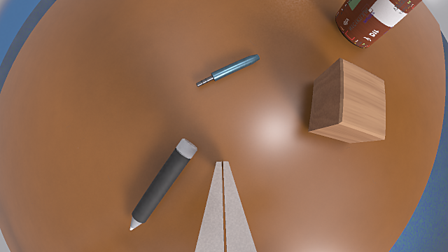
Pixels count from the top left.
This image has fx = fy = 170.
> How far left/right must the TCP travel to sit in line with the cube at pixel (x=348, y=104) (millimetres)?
Right: 73 mm.
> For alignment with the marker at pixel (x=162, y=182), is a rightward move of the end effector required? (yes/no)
No.
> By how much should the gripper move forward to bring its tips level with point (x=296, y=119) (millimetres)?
17 mm.
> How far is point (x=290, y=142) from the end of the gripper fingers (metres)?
0.054 m.
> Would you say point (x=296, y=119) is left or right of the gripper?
Right.
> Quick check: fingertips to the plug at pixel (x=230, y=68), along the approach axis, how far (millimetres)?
33 mm.
